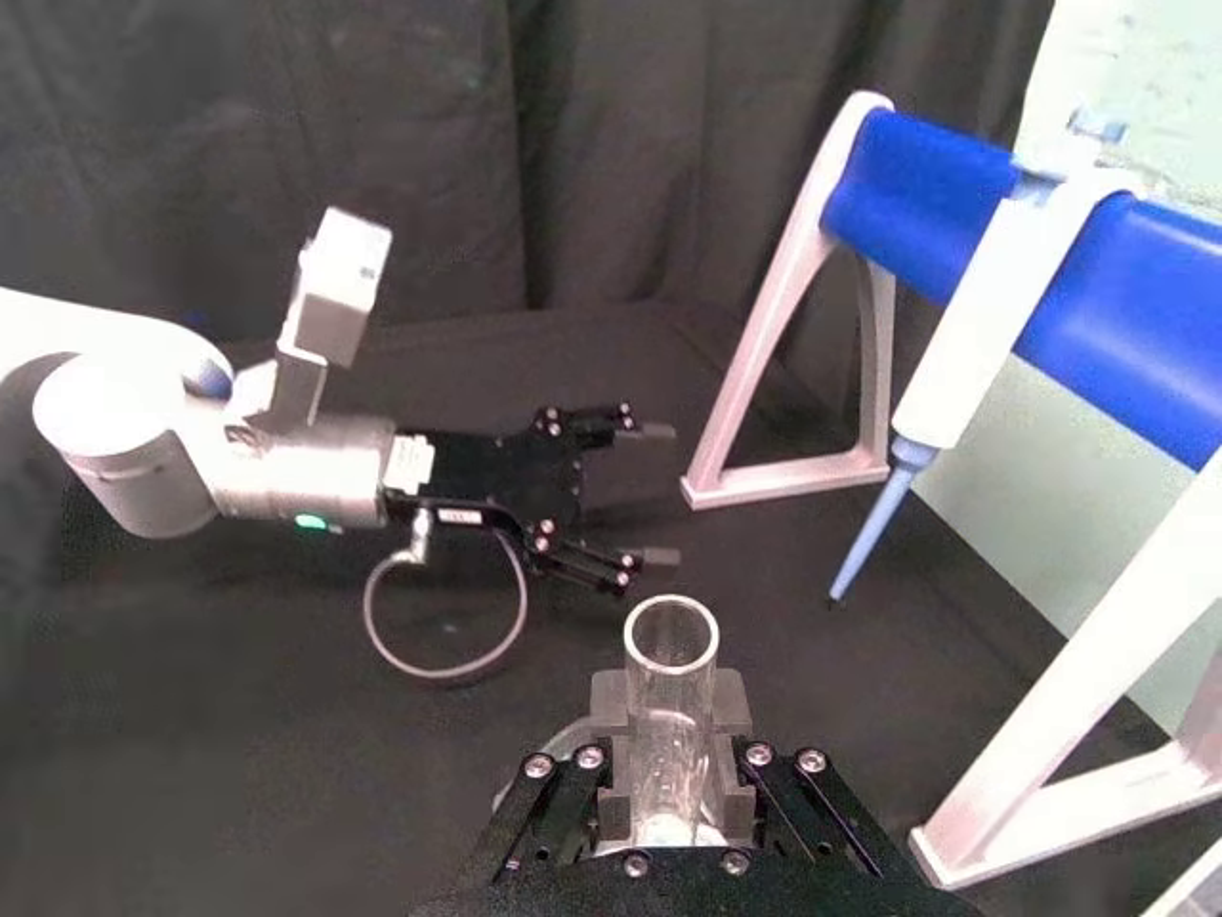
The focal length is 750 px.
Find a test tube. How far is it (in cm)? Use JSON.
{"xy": [673, 778], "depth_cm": 14.7}
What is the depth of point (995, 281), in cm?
29.1
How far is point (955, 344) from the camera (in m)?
0.31
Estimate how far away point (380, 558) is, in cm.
49.0
